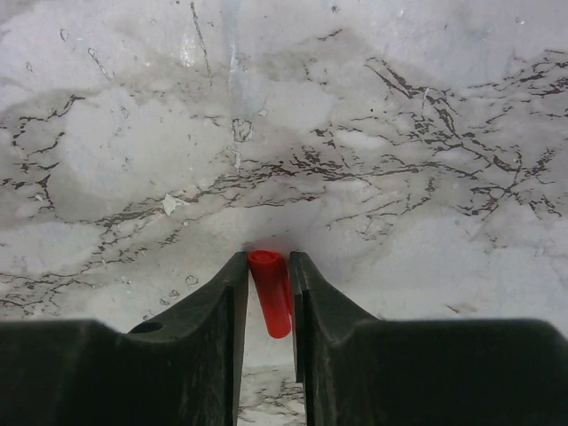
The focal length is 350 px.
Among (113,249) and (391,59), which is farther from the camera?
(113,249)

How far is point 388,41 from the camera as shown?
11.7 centimetres

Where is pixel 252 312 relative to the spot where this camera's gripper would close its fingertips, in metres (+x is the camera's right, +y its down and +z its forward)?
(-0.009, 0.028, 0.015)

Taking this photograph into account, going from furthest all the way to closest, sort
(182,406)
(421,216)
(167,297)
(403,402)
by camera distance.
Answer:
1. (167,297)
2. (421,216)
3. (182,406)
4. (403,402)

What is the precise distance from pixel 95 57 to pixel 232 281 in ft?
0.31

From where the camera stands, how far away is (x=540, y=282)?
0.498 ft

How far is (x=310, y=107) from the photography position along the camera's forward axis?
0.13 meters

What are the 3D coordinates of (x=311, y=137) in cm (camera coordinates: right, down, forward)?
(1.0, -2.9, 13.1)

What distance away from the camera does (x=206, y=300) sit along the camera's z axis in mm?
90

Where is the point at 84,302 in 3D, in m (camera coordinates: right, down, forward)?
(-0.096, 0.042, 0.166)

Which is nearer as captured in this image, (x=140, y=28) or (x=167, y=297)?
(x=140, y=28)

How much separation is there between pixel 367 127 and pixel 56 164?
124 mm

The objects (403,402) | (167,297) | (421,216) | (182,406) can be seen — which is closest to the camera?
(403,402)

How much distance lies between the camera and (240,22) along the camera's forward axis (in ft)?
0.38

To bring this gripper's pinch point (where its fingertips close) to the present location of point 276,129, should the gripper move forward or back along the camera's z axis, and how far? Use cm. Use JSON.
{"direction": "back", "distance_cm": 1.9}

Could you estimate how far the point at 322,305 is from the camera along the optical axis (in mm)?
86

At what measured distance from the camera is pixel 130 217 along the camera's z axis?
147 millimetres

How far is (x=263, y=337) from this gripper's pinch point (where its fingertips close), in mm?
47

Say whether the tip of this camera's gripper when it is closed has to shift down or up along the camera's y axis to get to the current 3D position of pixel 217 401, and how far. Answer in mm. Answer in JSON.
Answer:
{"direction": "down", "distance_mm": 22}

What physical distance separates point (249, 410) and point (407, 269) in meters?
0.12

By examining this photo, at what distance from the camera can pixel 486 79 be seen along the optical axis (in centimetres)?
12.1

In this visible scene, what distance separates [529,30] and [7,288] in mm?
239

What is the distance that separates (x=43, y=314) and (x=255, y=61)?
157 millimetres

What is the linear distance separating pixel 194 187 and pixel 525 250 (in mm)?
141

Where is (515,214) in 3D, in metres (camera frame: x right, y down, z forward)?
(0.093, 0.000, 0.140)

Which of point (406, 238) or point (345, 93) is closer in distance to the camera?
point (345, 93)

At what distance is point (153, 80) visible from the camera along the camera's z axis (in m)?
0.12
